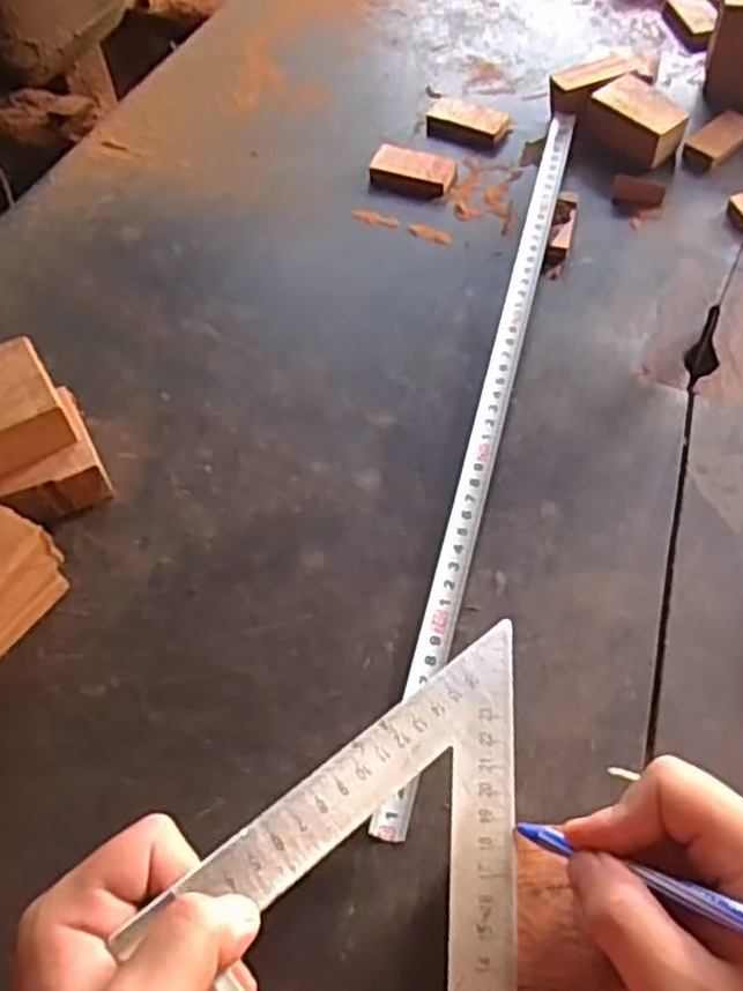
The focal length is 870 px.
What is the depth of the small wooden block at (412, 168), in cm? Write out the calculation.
Edges: (369, 163), (454, 182)
Actual size: about 5.8 cm
Size in pixels = sqrt((454 - 369)^2 + (182 - 163)^2) = 87 px
Distance from the camera = focal length * actual size / size in pixels = 870 * 5.8 / 87 = 58.0 cm
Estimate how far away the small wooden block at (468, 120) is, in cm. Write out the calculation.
Edges: (425, 113), (508, 132)
Actual size: about 6.0 cm
Size in pixels = sqrt((508 - 425)^2 + (132 - 113)^2) = 85 px
Distance from the camera = focal length * actual size / size in pixels = 870 * 6.0 / 85 = 61.4 cm
